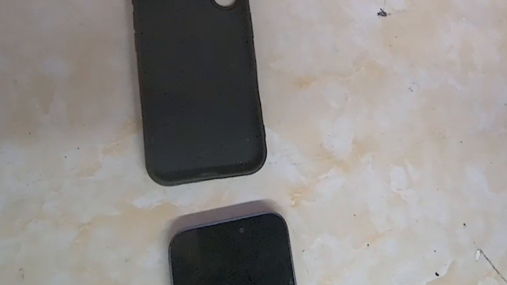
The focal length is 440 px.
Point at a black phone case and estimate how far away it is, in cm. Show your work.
Location: (194, 37)
Endpoints: (137, 66), (254, 56)
Size in the image = √((254 - 137)² + (66 - 56)²) = 117 px
Physical size ≈ 7.5 cm
Distance from the camera = focal length × physical size / size in the image = 440 × 7.5 / 117 = 28.2 cm
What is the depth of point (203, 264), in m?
0.256
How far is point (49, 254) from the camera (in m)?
0.243
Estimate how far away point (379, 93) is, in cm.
32.6
